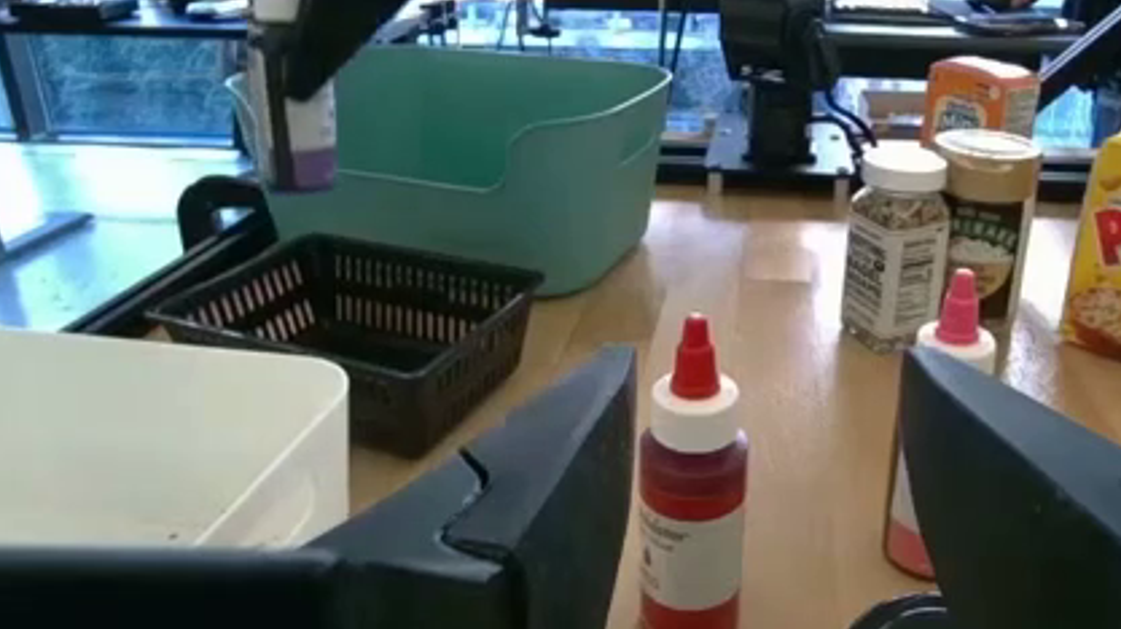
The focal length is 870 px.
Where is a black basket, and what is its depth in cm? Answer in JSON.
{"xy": [412, 315], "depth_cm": 48.2}
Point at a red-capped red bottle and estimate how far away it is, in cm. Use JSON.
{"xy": [692, 482], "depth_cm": 26.7}
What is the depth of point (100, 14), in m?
1.978
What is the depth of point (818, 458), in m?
0.399
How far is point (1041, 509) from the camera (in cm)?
7.1
